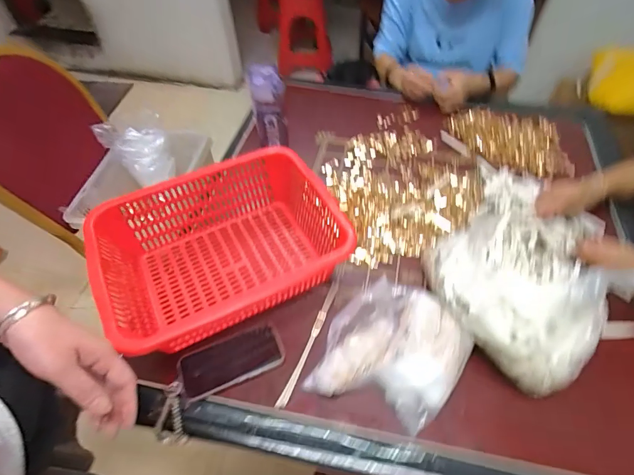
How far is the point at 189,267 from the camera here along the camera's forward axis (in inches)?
28.48

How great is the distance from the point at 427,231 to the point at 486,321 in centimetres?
24.8

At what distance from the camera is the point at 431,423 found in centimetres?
53.6

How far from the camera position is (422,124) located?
3.146ft

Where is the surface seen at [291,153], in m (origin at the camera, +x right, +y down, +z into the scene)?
(-0.049, -0.165, 0.734)

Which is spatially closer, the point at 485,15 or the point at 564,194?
the point at 564,194

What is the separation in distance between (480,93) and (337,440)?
94.7 cm

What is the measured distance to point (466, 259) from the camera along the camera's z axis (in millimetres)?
607

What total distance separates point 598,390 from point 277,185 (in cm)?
67.1

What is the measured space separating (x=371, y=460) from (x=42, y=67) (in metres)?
1.21

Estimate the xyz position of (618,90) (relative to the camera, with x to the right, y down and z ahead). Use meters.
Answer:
(1.291, -0.631, 1.511)

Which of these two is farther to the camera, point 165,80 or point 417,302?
point 165,80

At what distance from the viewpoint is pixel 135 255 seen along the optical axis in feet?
2.37

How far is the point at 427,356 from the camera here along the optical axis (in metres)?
0.52

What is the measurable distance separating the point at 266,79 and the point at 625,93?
5.335 feet

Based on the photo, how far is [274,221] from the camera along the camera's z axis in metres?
0.79

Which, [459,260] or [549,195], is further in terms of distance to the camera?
[549,195]

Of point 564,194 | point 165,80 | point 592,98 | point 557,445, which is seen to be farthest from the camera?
point 165,80

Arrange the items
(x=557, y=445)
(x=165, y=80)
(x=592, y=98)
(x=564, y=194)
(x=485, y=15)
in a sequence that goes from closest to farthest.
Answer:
(x=557, y=445) → (x=564, y=194) → (x=485, y=15) → (x=592, y=98) → (x=165, y=80)

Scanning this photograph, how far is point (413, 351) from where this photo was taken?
0.53 m

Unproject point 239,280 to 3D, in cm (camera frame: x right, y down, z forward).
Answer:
(-14.2, 8.0, 70.0)

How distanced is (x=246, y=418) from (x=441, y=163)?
68.7 cm

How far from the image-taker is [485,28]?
3.488 feet
